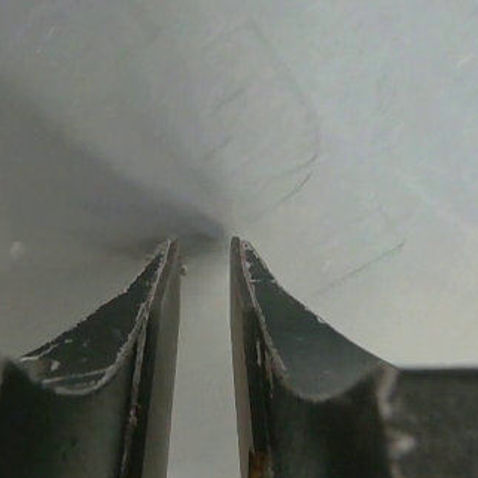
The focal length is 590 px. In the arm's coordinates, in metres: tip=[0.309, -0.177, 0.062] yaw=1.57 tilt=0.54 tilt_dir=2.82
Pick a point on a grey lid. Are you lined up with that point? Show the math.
Grey lid: pixel (320, 46)
Going straight down, the gripper lands at: (196, 237)
Error right in the image ≈ 0.031 m
Error up in the image ≈ 0.050 m
Image right, in the arm's axes = (cos(yaw), sin(yaw)) = (cos(1.57), sin(1.57)) = (0.001, 1.000)
Image up, in the arm's axes = (-sin(yaw), cos(yaw)) = (-1.000, 0.001)
Move = error right × image right + error up × image up = 0.031 × (0.001, 1.000) + 0.050 × (-1.000, 0.001) = (-0.050, 0.031) m
New position = tip + move = (0.309, -0.177) + (-0.050, 0.031) = (0.259, -0.146) m
Distance to move = √((-0.050)² + 0.031²) = 0.059 m
Lined up (within 0.02 m)? 0.059 ≥ 0.02, so no
